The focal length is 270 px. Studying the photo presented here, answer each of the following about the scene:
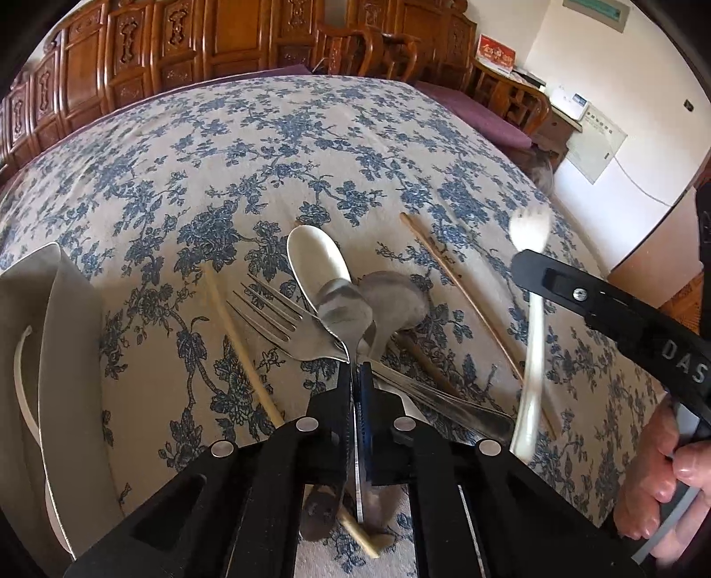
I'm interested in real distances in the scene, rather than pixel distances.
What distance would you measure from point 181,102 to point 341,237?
42.4cm

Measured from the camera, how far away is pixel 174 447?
10.3 cm

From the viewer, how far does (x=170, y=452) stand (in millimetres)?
101

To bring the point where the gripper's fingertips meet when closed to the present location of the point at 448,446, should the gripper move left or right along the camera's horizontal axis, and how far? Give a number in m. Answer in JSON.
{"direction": "right", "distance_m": 0.027}

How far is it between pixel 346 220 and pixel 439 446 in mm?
169

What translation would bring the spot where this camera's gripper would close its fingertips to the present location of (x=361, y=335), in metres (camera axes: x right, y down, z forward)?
(0.003, -0.018, 0.005)

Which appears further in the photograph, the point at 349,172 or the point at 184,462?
the point at 349,172

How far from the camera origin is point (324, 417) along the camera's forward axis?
86mm

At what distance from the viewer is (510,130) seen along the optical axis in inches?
30.45

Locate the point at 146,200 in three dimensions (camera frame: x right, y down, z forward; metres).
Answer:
(-0.187, -0.091, 0.179)

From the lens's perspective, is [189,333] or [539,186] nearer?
[189,333]

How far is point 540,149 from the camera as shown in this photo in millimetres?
1052

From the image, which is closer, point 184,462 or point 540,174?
point 184,462

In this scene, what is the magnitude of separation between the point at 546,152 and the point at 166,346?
174.5 centimetres

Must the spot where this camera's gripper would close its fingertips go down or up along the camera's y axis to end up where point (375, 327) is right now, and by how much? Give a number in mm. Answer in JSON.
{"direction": "up", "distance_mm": 22}

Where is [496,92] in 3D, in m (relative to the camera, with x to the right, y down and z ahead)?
(0.672, -1.001, 0.879)

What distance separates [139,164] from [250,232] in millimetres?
199

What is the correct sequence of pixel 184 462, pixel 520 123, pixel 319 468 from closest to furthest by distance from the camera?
pixel 319 468, pixel 184 462, pixel 520 123

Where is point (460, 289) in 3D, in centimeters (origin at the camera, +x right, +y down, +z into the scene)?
(7.5, -0.9, 18.5)

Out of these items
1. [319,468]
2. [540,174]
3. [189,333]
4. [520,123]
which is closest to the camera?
[319,468]

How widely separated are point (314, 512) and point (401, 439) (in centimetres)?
7.3

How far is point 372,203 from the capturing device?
0.706 feet

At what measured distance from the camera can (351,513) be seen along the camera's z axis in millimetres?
104

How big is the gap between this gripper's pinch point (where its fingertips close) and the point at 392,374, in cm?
2.1

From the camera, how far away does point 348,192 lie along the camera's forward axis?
0.713 ft

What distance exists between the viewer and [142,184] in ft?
0.611

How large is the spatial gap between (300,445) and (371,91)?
550 millimetres
